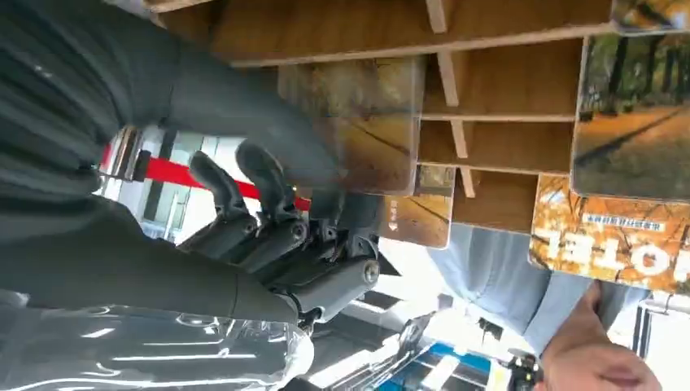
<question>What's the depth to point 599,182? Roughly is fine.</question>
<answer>Roughly 8 centimetres.</answer>
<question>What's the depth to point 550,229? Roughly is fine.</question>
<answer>Roughly 12 centimetres.</answer>
